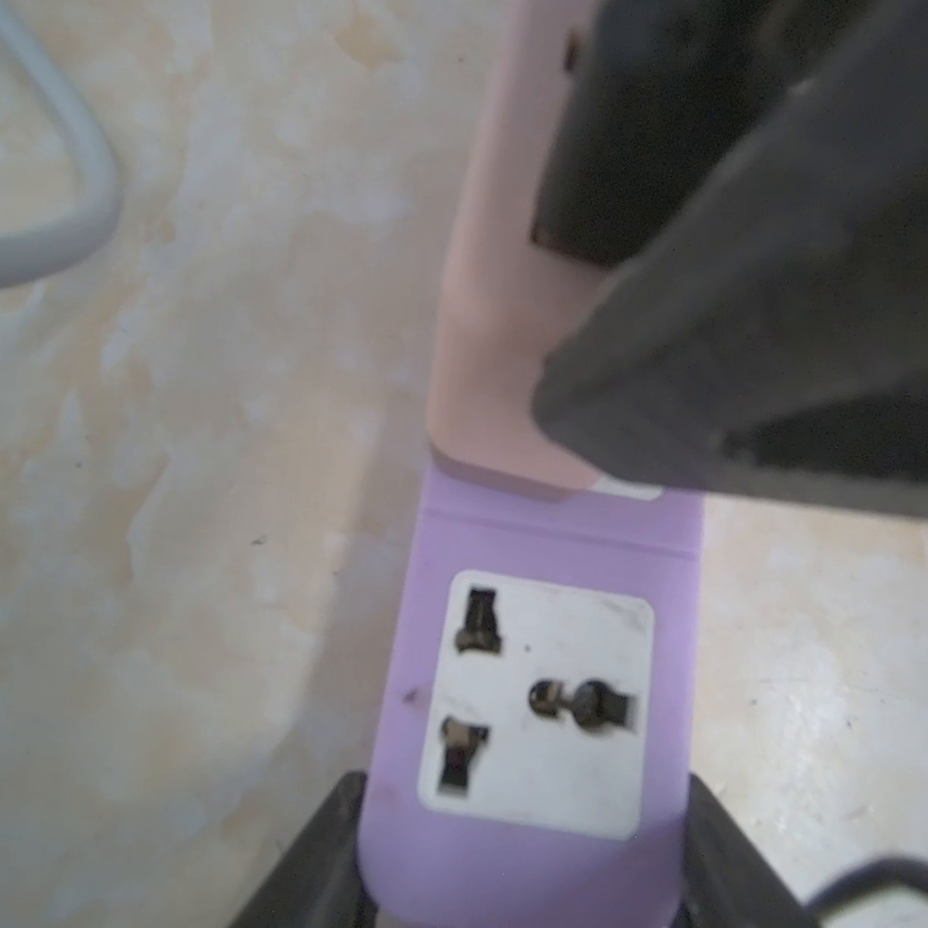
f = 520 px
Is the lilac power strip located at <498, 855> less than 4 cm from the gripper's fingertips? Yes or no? Yes.
